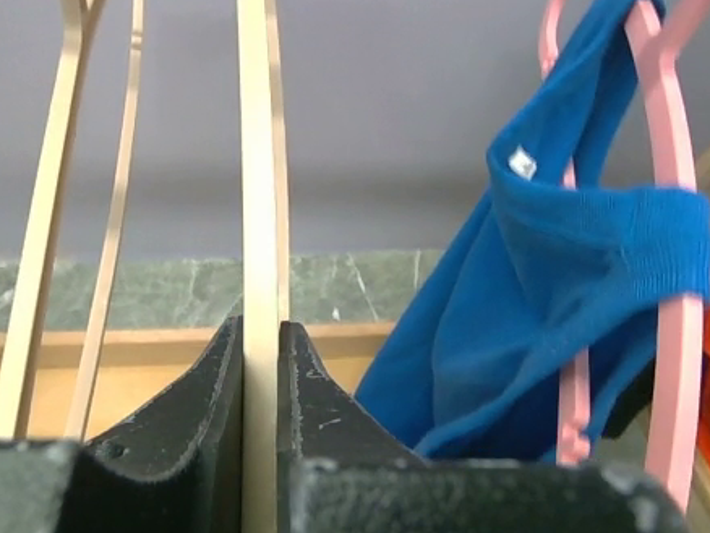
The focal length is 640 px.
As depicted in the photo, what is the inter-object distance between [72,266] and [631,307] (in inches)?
25.03

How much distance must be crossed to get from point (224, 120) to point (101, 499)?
0.616 metres

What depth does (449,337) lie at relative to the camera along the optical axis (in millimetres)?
447

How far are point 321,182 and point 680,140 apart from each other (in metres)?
0.488

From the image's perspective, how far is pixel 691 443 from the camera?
0.211 meters

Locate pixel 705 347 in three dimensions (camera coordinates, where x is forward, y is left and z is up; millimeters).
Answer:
(498, -261, -60)

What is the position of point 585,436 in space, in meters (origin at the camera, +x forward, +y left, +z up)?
(0.283, -0.099, -0.073)

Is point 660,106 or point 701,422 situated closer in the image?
point 660,106

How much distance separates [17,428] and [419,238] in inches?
27.07

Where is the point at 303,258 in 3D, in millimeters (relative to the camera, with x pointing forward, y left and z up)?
(793, 65, 10)

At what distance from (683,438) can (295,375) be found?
0.520 ft

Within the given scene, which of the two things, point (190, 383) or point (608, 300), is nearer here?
point (190, 383)

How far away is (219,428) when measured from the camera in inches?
3.27

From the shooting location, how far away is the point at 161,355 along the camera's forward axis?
2.100ft

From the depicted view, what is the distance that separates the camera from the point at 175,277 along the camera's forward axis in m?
0.731

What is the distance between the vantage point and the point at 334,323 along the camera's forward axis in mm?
742

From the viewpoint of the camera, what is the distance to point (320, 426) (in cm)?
8.5

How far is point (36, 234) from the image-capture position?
0.183 meters

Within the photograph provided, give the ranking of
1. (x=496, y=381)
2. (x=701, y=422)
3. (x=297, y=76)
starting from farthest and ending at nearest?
(x=701, y=422) → (x=297, y=76) → (x=496, y=381)

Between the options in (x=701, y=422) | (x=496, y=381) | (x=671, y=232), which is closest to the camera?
(x=671, y=232)

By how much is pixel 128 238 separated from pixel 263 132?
631 millimetres

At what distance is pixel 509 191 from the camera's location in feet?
1.025

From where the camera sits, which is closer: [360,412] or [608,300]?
[360,412]
